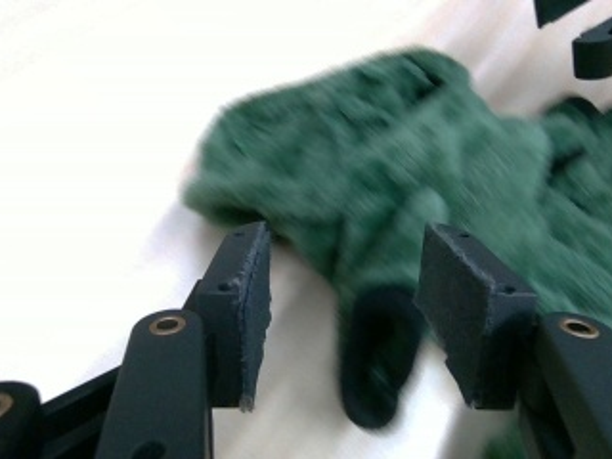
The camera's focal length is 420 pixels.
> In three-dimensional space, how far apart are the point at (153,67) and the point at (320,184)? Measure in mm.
I get 141 millimetres.
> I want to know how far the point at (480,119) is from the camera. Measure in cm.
Estimated at 16.3 centimetres.
